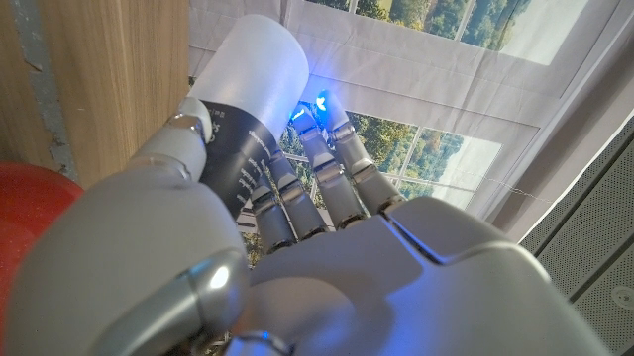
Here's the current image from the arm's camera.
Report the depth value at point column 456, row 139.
0.486 metres or so.

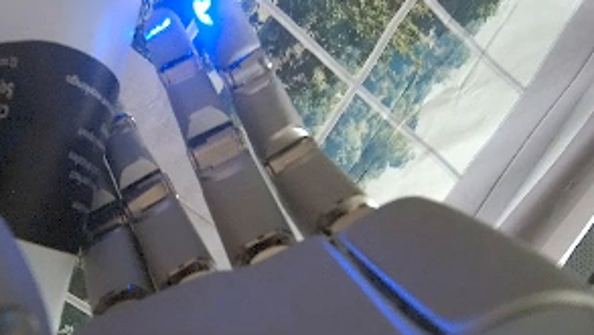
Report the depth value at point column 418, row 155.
0.637 metres or so.

